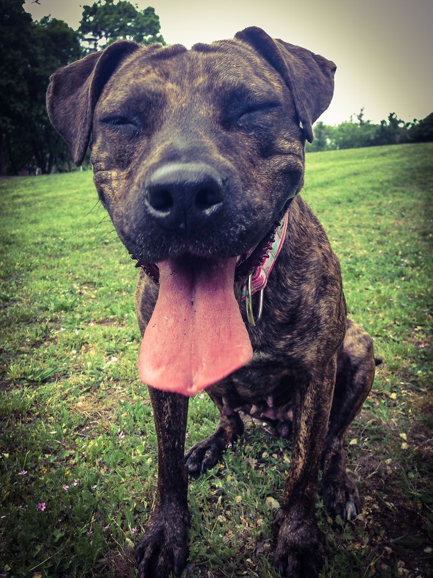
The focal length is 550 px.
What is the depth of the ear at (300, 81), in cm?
43.5
